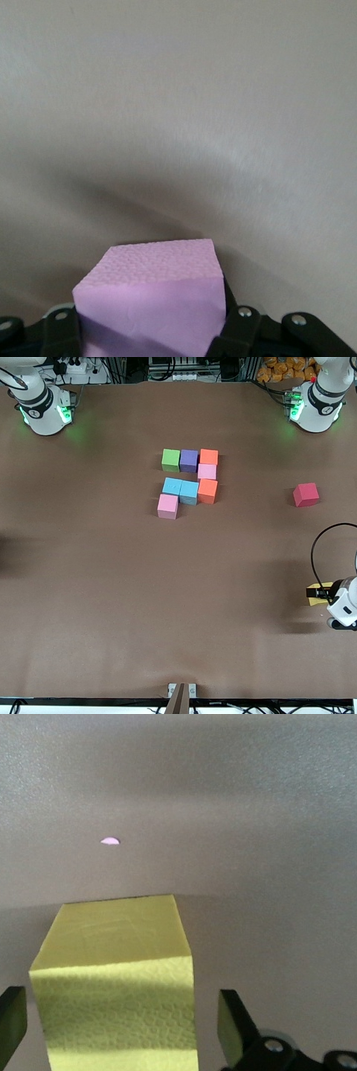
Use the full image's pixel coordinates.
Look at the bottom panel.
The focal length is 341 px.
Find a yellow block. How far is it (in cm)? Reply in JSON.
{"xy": [117, 1010], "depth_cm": 12.9}
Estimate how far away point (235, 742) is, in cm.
16.1
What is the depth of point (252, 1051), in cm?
10.3
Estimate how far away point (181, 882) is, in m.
0.182
